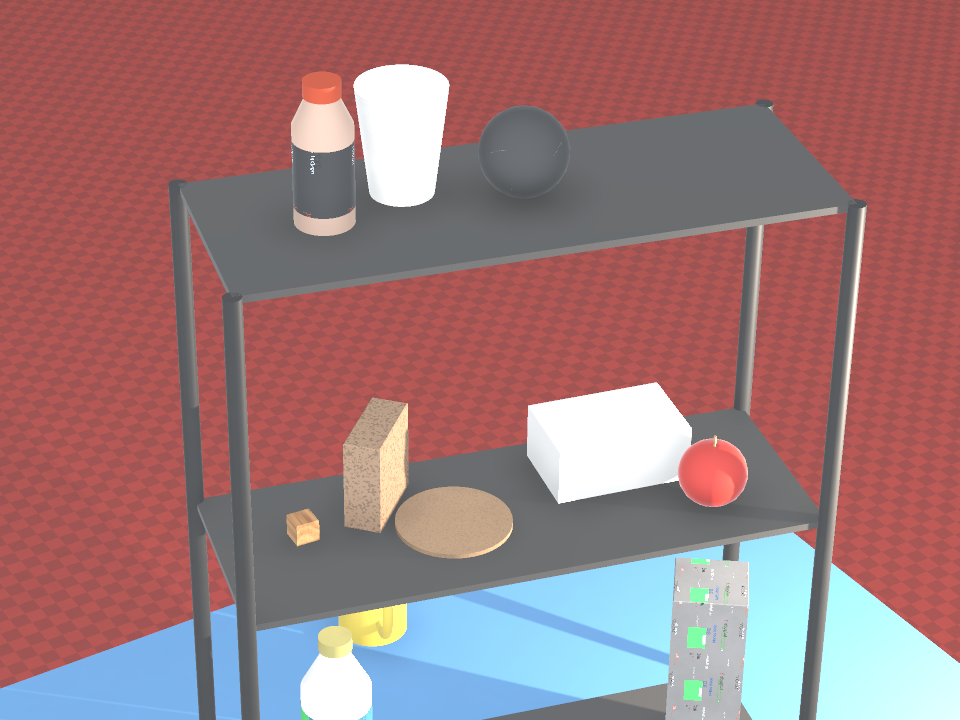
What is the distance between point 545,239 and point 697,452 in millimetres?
301

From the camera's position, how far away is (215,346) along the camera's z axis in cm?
479.2

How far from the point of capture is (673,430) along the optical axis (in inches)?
89.90

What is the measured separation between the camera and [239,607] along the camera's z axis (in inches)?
83.15

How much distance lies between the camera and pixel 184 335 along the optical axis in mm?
2186

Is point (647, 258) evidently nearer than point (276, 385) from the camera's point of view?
No

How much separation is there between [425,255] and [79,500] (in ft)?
8.03

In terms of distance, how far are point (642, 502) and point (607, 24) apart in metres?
3.81

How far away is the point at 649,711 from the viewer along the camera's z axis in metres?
2.52

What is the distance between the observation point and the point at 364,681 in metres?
2.34

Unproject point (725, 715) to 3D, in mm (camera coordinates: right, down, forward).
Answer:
(223, 322, 2412)

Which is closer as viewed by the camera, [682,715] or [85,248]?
[682,715]

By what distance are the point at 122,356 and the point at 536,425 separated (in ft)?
8.37

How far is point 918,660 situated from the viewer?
260.6 centimetres

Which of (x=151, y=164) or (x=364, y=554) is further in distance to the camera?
(x=151, y=164)

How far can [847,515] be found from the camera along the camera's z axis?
4.36 m

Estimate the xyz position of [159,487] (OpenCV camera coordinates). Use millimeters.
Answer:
(-531, 211, 4409)
